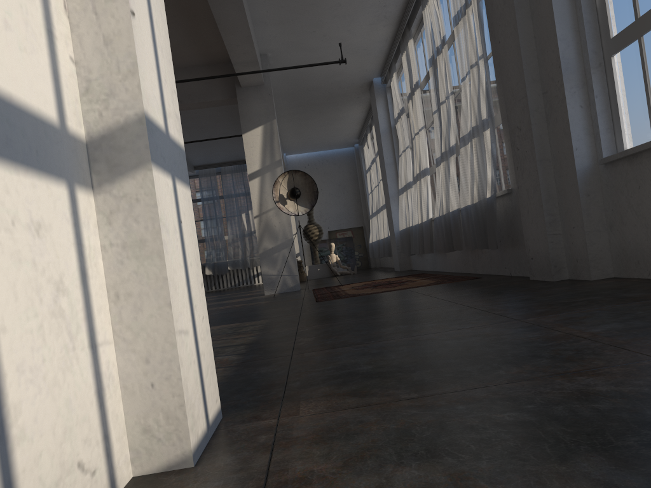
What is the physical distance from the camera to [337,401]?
165 cm

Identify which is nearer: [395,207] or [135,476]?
[135,476]

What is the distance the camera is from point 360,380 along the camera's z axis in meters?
1.90

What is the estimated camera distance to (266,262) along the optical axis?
30.6 ft

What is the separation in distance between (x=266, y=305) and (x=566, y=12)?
13.9 feet

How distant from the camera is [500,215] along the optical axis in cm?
586

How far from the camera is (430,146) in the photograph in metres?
8.96

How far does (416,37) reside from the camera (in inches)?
348

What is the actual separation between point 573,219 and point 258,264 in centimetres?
1365

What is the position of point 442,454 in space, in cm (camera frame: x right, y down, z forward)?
(19, 39, 112)

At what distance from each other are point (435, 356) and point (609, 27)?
10.1ft

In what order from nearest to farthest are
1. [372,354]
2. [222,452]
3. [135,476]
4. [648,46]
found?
[135,476]
[222,452]
[372,354]
[648,46]

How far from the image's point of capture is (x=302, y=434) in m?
1.38

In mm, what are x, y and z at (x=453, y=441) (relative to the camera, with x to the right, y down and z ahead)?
(219, 389, 1180)

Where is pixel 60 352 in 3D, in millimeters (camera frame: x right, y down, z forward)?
(-507, 169, 988)

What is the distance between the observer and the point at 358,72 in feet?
35.8

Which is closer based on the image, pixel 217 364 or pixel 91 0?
pixel 91 0

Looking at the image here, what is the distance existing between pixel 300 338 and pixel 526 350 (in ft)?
4.97

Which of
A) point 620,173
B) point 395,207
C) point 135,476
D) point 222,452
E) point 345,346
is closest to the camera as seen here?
point 135,476

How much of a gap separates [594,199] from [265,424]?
3.43 metres

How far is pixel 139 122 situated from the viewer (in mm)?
1258

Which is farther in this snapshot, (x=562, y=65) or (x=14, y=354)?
(x=562, y=65)

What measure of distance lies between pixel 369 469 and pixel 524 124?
4079 millimetres
